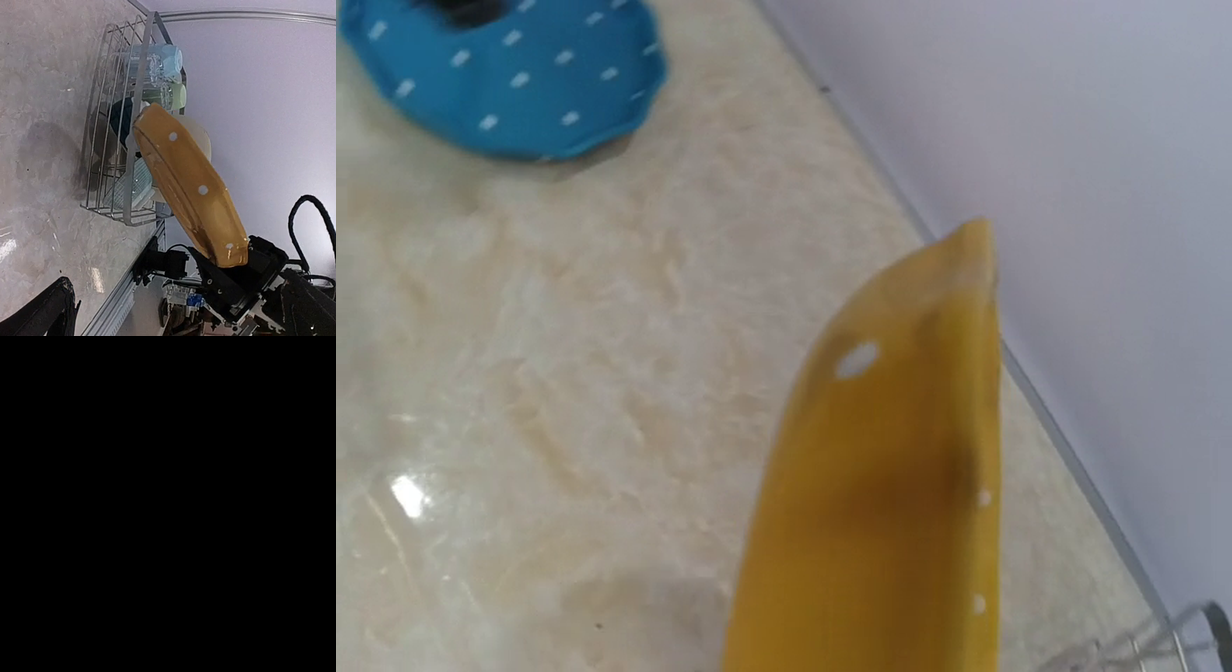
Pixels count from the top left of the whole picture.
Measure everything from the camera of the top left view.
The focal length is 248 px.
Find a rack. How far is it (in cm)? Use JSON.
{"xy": [99, 140], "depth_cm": 47.0}
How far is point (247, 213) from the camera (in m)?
0.848
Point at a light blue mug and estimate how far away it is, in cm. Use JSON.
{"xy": [169, 59], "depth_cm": 47.7}
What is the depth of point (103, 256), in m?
0.503
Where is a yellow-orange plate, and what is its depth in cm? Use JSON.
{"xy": [187, 182], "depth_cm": 20.9}
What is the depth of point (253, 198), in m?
0.828
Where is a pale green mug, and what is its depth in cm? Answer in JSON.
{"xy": [174, 94], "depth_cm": 56.6}
